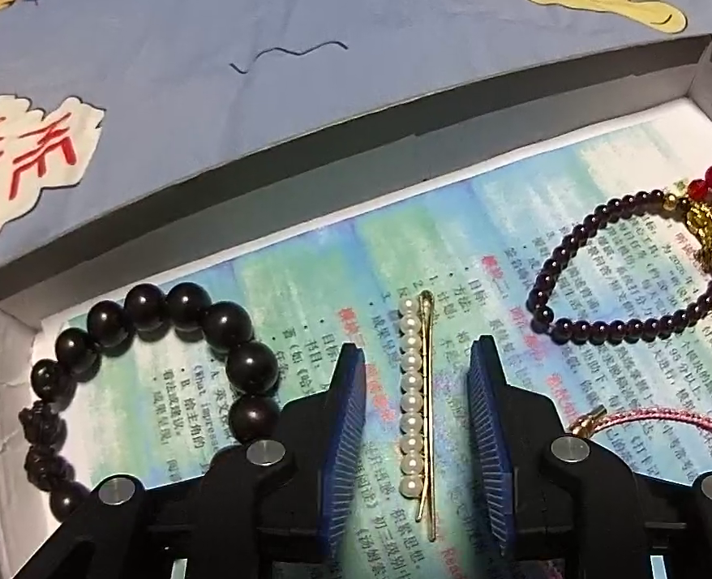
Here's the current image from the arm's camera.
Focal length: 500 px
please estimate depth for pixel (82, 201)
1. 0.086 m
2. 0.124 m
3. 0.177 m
3. 0.177 m
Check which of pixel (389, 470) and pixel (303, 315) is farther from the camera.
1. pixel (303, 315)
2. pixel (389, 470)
1. pixel (303, 315)
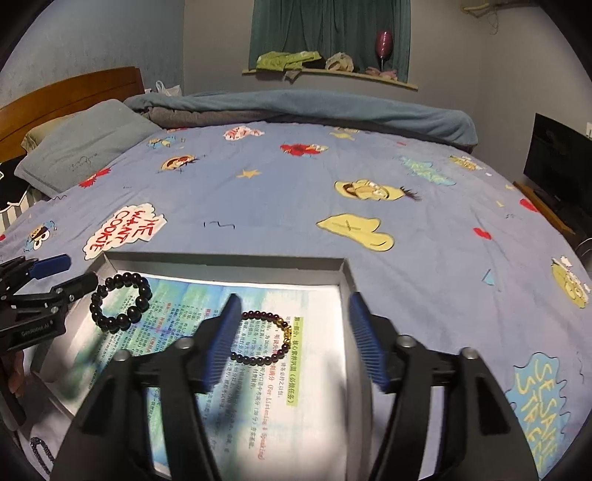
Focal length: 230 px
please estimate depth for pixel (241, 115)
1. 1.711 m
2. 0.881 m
2. 0.881 m
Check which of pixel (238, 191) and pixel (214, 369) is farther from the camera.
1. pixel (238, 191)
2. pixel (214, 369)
1. pixel (238, 191)
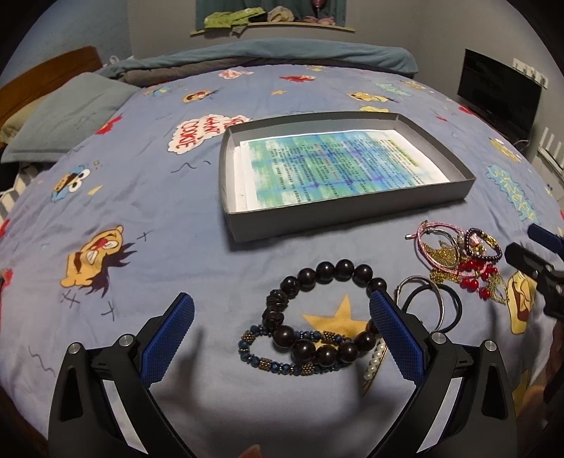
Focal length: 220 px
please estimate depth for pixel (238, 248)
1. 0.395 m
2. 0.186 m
2. 0.186 m
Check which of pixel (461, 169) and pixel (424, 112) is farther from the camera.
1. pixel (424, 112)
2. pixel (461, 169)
1. pixel (424, 112)
